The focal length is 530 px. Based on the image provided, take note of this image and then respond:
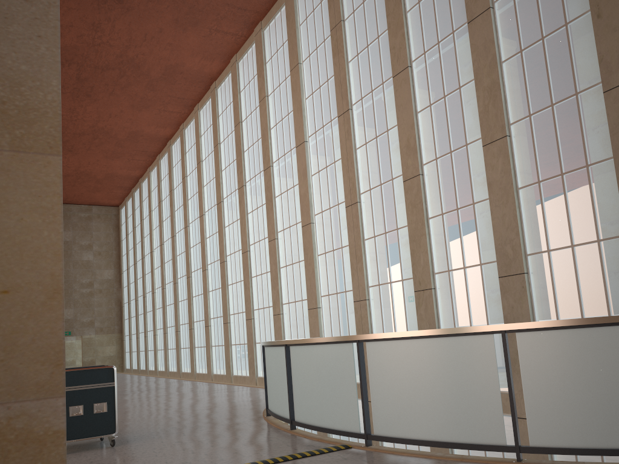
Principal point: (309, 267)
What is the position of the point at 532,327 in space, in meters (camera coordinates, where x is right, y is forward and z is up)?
(2.84, 6.80, -0.76)

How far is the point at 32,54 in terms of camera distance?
15.4 feet

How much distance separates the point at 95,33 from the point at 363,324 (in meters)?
19.8

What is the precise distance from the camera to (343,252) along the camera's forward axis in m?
20.2

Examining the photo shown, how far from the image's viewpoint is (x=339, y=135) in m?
20.2

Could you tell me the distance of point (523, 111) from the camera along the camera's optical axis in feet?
43.4

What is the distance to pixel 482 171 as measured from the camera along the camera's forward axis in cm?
1435

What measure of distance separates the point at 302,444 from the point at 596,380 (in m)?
4.73

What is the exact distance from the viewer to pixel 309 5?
73.6 ft

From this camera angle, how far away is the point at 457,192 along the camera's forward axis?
15143mm

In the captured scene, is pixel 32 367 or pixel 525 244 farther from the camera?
pixel 525 244

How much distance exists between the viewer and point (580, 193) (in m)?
11.9

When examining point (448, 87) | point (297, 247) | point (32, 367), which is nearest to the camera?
point (32, 367)

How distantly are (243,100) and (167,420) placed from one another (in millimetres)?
19741

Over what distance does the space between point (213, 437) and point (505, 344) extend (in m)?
6.10

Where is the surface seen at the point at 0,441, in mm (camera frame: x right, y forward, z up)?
(-2395, 4144, -1351)

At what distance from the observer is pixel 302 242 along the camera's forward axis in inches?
902

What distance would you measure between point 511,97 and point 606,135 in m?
2.85

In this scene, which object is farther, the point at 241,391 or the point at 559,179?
the point at 241,391

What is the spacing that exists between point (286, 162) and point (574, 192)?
47.2ft

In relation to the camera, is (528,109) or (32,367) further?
(528,109)

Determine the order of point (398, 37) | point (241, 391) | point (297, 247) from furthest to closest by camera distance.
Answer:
point (297, 247) → point (241, 391) → point (398, 37)

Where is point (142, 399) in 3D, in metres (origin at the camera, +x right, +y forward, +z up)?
(-6.09, 19.55, -4.85)
